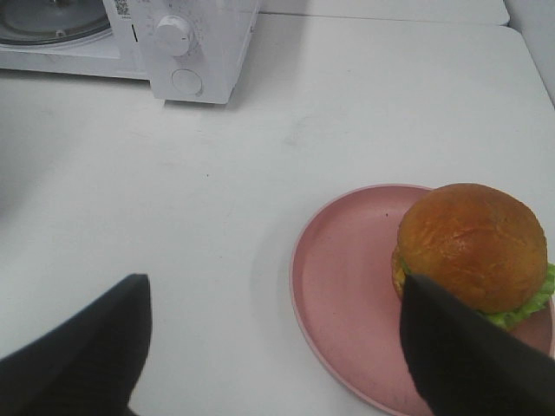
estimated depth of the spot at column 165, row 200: 452 millimeters
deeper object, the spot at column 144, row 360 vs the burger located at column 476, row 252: the burger located at column 476, row 252
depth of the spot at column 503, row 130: 516 millimeters
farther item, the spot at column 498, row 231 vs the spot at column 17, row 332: the spot at column 17, row 332
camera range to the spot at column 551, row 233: 423 millimeters
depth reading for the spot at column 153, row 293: 386 millimeters
